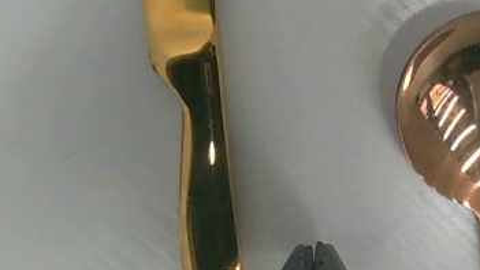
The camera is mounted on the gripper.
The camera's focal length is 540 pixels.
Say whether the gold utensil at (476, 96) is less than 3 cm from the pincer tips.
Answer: No.
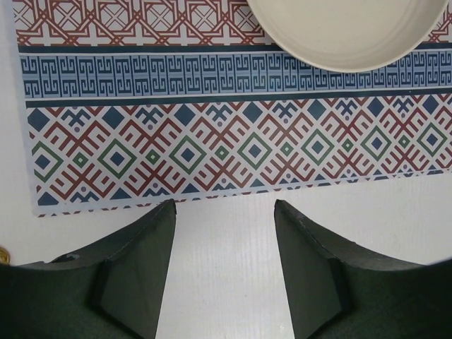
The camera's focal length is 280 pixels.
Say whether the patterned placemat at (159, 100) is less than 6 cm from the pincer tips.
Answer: No.
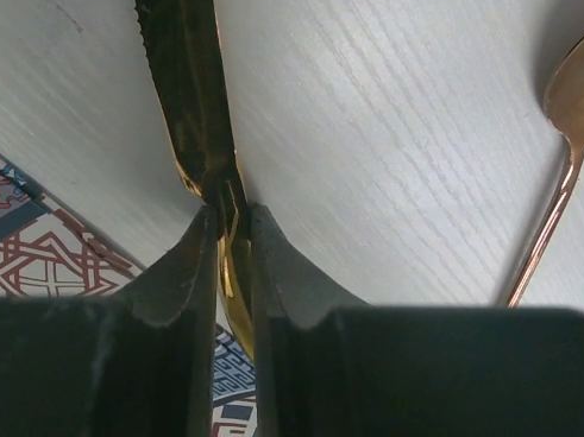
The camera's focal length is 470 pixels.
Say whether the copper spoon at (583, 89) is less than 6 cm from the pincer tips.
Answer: No.
